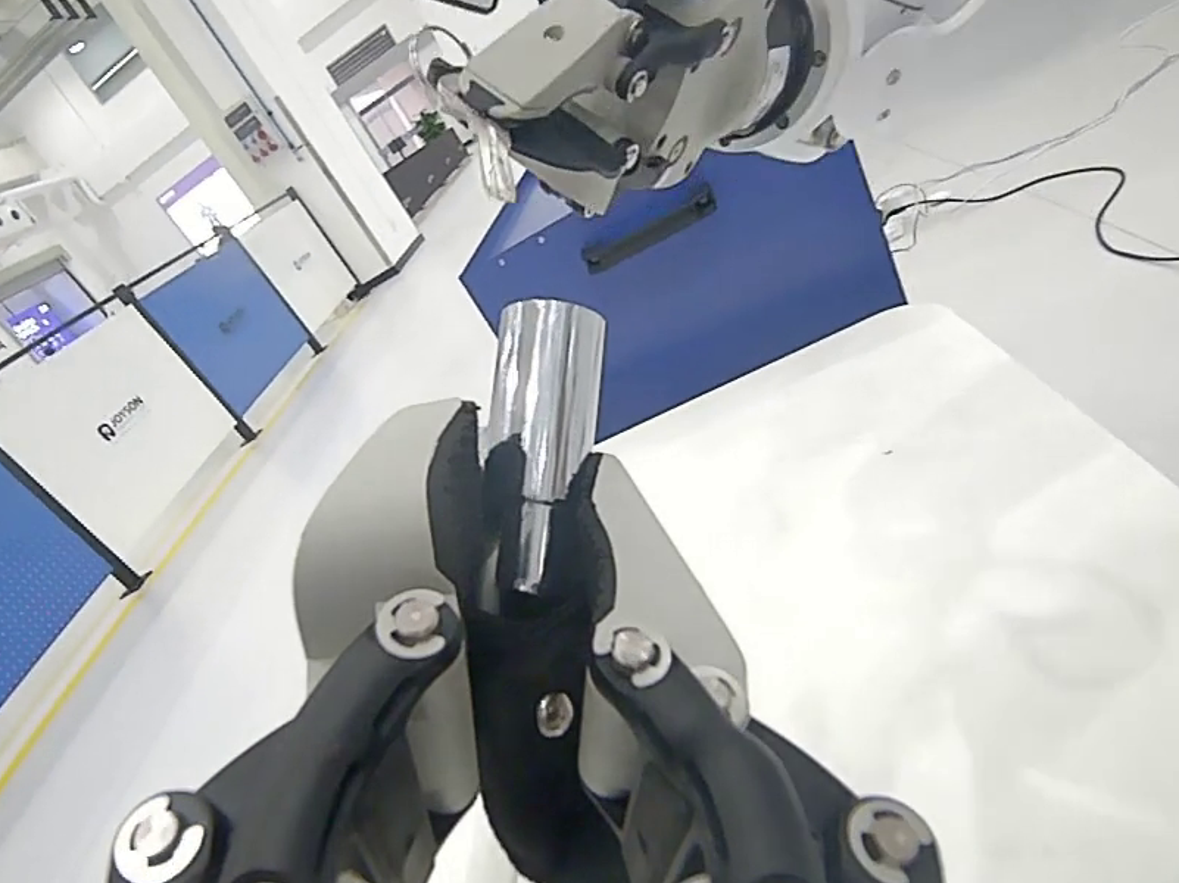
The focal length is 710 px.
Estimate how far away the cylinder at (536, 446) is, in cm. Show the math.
Actual size ≈ 5.4 cm
Opposite edges: (515, 587), (559, 302)
Apparent size = sqrt((559 - 515)^2 + (587 - 302)^2) = 288 px
Depth = focal length * actual size / apparent size = 710 * 5.4 / 288 = 13.3 cm
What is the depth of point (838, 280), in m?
0.702
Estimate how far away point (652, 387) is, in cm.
78.6
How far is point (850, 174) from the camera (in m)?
0.653
